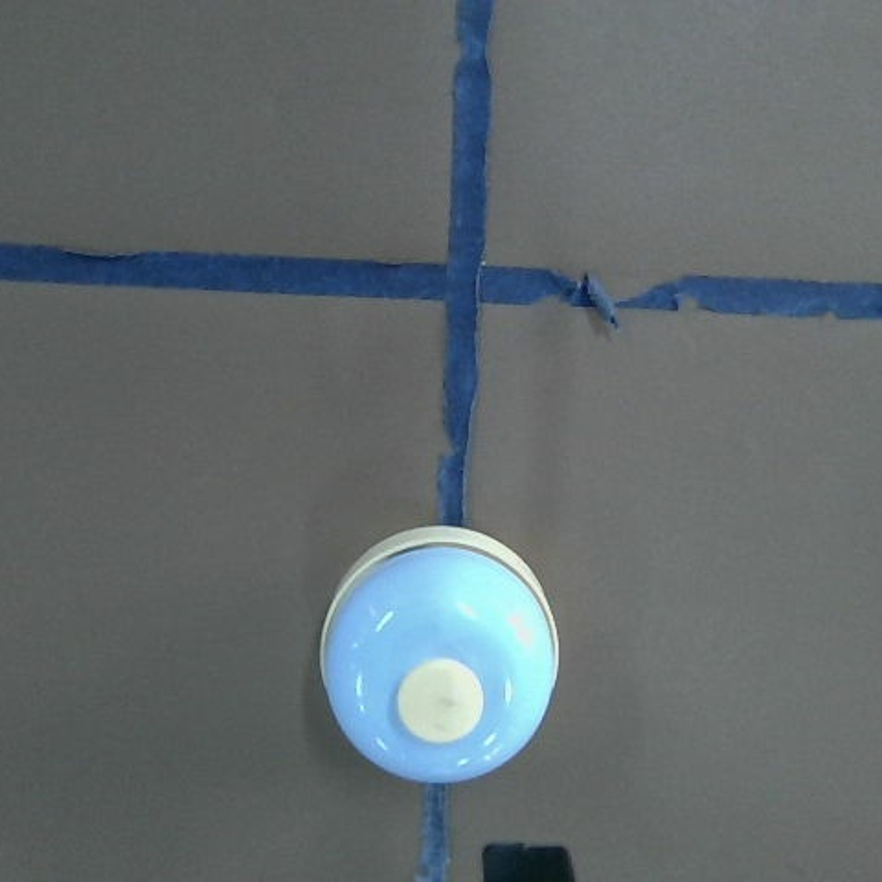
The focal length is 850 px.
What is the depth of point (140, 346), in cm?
23.4
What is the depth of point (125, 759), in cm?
24.5
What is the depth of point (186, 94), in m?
0.23
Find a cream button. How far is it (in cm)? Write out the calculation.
Location: (440, 699)
Edges: (397, 701), (482, 701)
Size in pixels = 482 - 397 = 85 px
Real size ≈ 2.0 cm
Distance = focal length · real size / size in pixels = 850 · 2.0 / 85 = 20.0 cm
